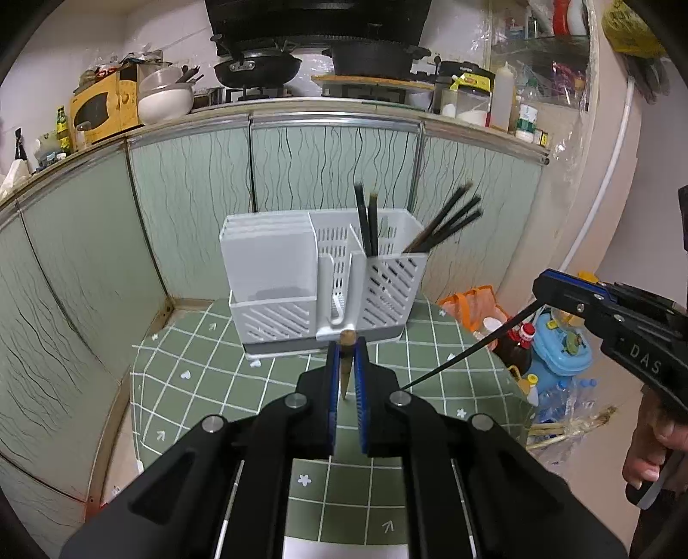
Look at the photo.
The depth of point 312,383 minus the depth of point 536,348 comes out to -589 mm.
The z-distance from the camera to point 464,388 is 338 mm.
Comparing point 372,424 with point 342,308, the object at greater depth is point 342,308.
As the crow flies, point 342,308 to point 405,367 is 134 mm.
